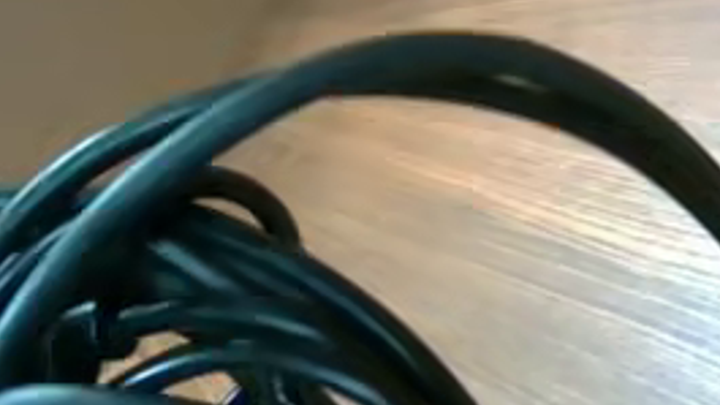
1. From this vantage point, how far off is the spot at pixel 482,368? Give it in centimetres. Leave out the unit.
35.1
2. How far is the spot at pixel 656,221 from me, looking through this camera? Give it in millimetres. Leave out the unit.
322
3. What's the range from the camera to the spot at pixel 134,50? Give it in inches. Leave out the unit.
31.2
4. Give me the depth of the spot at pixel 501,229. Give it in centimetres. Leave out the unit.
38.9
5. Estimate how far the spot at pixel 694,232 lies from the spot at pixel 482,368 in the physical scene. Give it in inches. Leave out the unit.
3.8
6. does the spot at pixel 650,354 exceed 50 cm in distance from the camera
no
